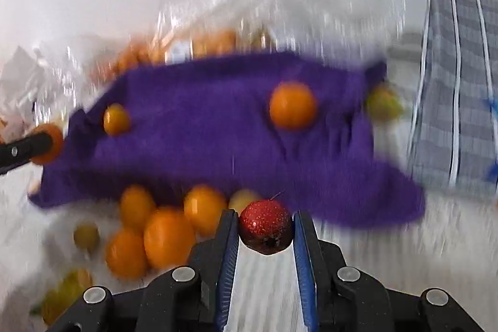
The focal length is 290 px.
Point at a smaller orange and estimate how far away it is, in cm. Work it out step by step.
Location: (293, 109)
Edges: (269, 106), (317, 106)
Apparent size = 317 - 269 = 48 px
Actual size ~ 4.4 cm
Distance = focal length * actual size / apparent size = 290 * 4.4 / 48 = 26.6 cm
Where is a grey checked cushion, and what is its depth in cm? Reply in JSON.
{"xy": [462, 139], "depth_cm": 20.1}
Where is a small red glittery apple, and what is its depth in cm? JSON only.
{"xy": [264, 220], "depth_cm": 11.1}
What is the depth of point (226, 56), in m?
0.368
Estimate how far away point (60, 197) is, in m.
0.259
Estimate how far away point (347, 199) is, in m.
0.182
